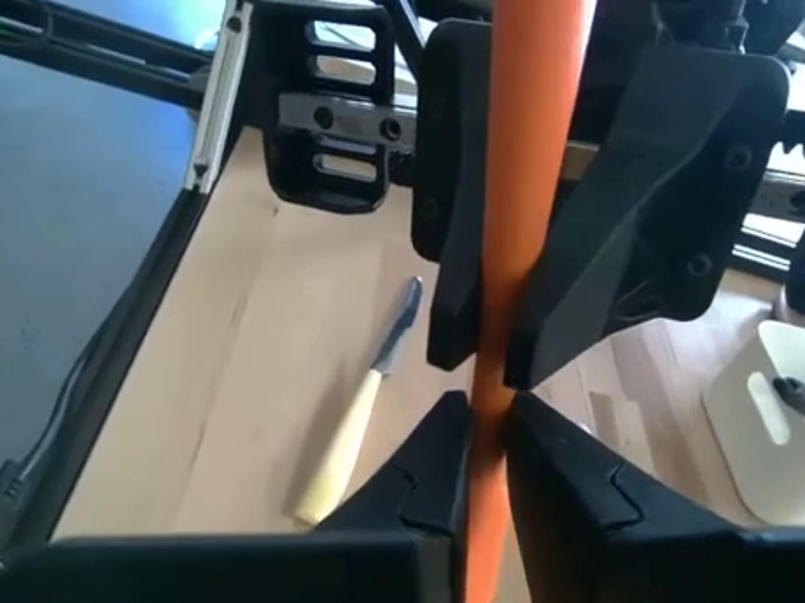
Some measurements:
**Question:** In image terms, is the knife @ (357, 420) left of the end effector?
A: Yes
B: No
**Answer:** A

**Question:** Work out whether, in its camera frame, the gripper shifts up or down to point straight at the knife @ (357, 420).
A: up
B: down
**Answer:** B

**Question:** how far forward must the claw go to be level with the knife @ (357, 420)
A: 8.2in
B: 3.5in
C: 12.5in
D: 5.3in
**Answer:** A

